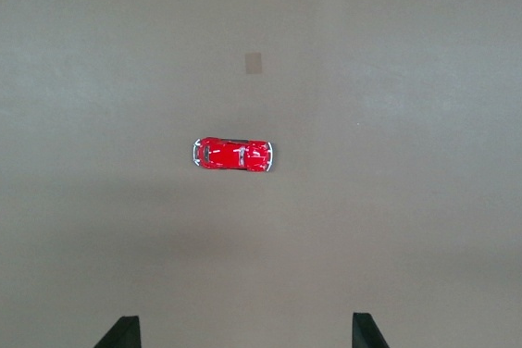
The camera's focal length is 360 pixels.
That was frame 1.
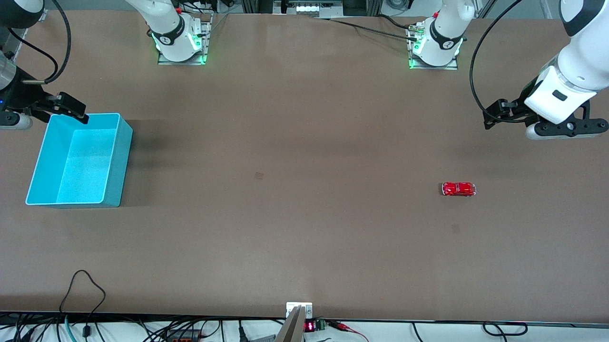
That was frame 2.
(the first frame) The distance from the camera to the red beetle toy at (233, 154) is 0.517 meters.
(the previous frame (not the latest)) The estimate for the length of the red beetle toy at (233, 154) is 0.118 meters.
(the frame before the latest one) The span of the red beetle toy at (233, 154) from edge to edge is 0.042 meters.
